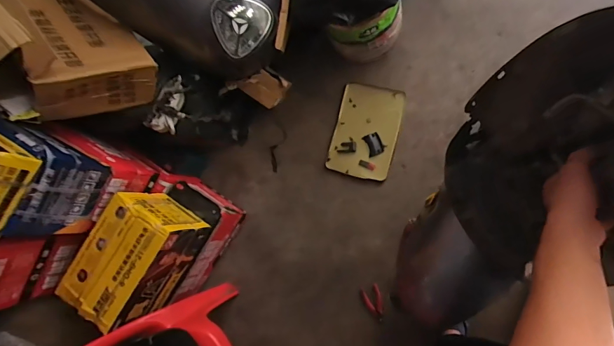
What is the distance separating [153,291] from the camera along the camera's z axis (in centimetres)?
113.9

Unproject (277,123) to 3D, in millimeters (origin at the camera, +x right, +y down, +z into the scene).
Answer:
(-97, -170, 1354)

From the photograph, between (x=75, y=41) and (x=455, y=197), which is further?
(x=75, y=41)

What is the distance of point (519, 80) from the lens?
47.4 cm

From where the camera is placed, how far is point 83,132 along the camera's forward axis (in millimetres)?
1237

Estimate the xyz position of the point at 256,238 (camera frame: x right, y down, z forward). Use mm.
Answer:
(-171, 229, 1371)

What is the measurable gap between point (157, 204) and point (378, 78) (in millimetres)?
799

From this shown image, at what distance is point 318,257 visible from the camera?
1316 millimetres

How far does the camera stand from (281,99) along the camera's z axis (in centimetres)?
132.8

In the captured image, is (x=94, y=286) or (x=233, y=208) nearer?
(x=94, y=286)

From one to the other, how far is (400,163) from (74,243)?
98.0 cm

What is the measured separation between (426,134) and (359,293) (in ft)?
1.857

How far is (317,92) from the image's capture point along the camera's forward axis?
133.9 centimetres

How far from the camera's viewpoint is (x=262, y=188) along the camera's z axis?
1.362 metres

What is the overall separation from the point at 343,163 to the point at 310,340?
0.617m

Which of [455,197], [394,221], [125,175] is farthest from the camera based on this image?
[394,221]

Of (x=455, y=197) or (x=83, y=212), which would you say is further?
(x=83, y=212)

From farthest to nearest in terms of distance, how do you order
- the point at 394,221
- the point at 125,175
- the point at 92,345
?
the point at 394,221 → the point at 125,175 → the point at 92,345

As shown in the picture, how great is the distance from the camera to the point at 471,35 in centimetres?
123.9

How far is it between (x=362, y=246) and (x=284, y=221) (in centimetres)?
27.7

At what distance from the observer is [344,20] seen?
1061mm

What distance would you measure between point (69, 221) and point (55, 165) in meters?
0.178

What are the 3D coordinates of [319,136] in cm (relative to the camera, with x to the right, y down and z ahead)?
(4.6, -12.5, 134.5)
